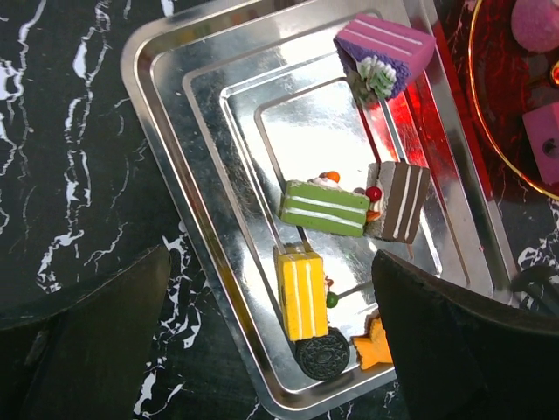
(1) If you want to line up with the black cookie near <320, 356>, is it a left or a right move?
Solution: Should be right.
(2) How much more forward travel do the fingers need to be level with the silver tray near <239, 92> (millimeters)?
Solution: 171 mm.
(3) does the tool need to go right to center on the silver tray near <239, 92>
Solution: No.
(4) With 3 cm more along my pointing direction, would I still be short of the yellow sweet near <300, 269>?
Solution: Yes.
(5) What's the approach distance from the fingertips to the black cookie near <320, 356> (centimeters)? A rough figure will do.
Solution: Looks like 1 cm.
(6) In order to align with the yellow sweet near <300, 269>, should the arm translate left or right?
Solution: The yellow sweet near <300, 269>? right.
